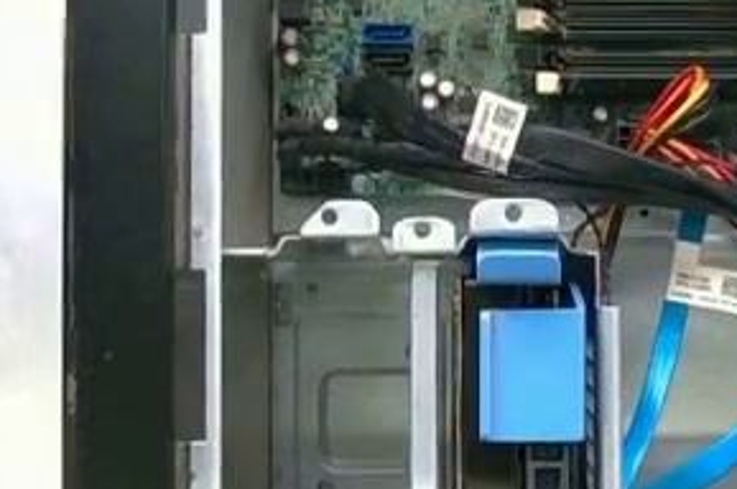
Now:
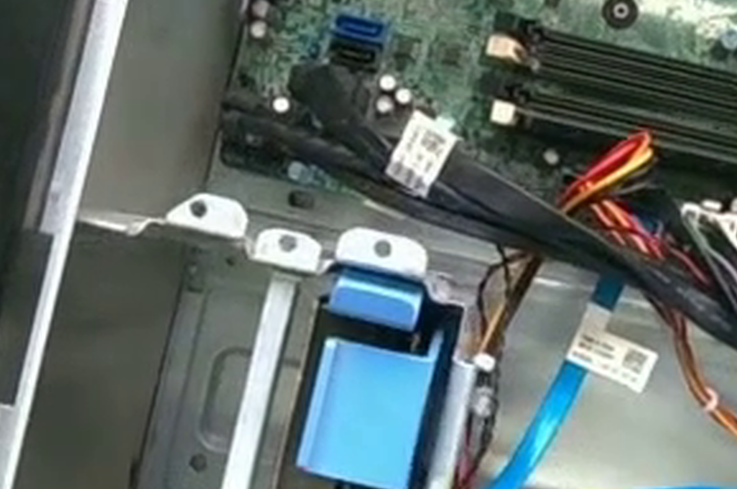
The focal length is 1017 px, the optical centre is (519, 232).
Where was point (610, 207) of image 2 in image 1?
[676, 145]
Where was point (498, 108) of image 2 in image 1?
[542, 78]
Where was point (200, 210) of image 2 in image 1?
[331, 217]
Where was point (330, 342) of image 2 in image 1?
[484, 314]
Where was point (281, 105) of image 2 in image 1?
[331, 125]
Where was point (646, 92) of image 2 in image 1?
[675, 33]
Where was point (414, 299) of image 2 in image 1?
[553, 254]
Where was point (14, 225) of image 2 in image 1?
[168, 268]
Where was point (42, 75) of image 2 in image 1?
[162, 120]
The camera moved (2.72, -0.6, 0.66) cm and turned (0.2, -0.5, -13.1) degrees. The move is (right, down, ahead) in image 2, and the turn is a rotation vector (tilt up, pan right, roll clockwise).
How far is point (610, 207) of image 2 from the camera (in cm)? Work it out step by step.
In image 1: (676, 145)
Lens distortion: small
Without the rotation = (676, 145) rotated by (-0.2, 0.5, 13.1) degrees = (700, 187)
Parallax in x = 700 - 610 = 90 px
Pixels from centre = 700 - 519 = 181 px
Depth = (focal length × move right - pixels from centre × move ahead) / parallax = (1017 × 2.72 - 181 × 0.66) / 90 = (2766.24 - 119.46) / 90 = 2646.78 / 90 = 29.4 cm
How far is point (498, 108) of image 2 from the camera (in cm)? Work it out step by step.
In image 1: (542, 78)
Lens distortion: small
Without the rotation = (542, 78) rotated by (-0.2, 0.5, 13.1) degrees = (585, 92)
Parallax in x = 585 - 498 = 87 px
Pixels from centre = 585 - 519 = 66 px
Depth = (focal length × move right - pixels from centre × move ahead) / parallax = (1017 × 2.72 - 66 × 0.66) / 87 = (2766.24 - 43.56) / 87 = 2722.68 / 87 = 31.3 cm
